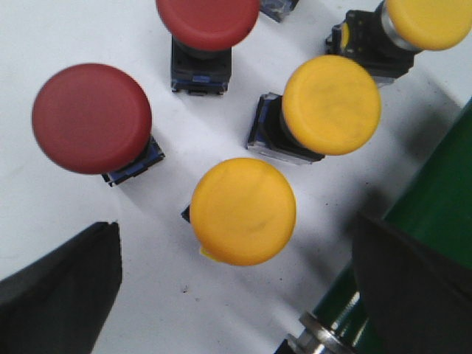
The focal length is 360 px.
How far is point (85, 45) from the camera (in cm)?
19.7
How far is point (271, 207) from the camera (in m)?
0.129
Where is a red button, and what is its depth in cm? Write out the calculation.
Location: (92, 121)
Edge pixels: (92, 63), (92, 173)
Size in the image = 173 - 63 = 110 px
Actual size ≈ 3.7 cm
Depth = focal length × actual size / size in the image = 360 × 3.7 / 110 = 12.1 cm
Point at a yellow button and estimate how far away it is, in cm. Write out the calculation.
Location: (243, 214)
Edge pixels: (242, 158), (242, 265)
Size in the image = 265 - 158 = 107 px
Actual size ≈ 3.8 cm
Depth = focal length × actual size / size in the image = 360 × 3.8 / 107 = 12.8 cm
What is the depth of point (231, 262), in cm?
12.8
